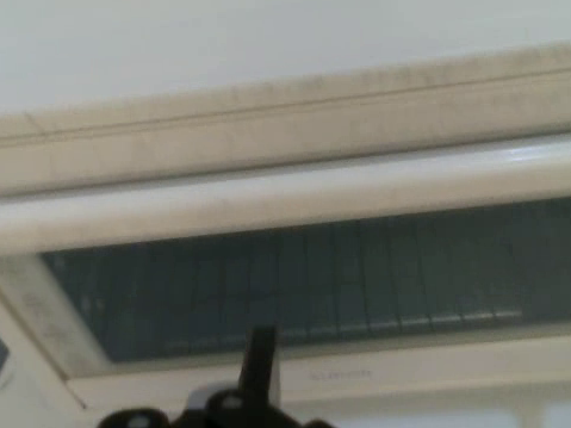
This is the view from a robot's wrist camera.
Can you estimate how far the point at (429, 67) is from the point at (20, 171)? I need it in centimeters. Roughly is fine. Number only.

21

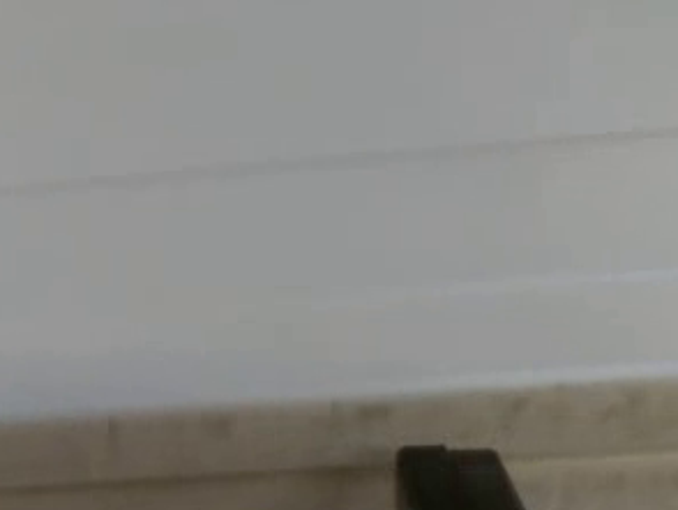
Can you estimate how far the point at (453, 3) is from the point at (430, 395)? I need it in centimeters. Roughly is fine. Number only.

10

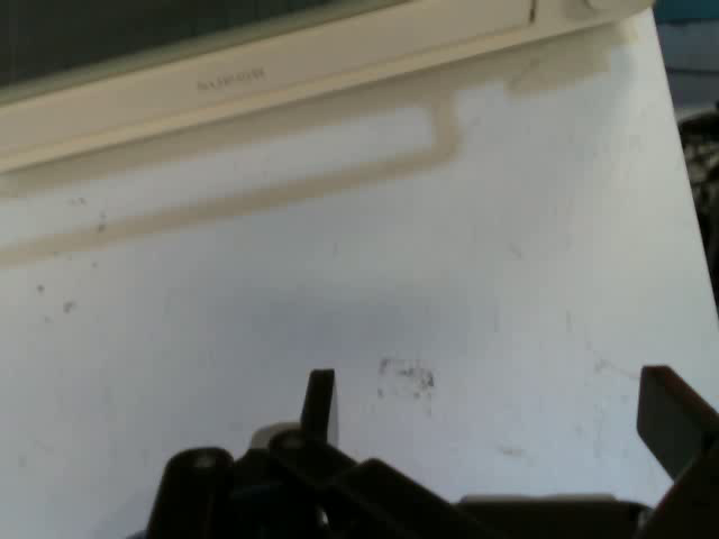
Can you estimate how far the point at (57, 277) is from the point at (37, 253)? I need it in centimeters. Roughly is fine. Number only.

2

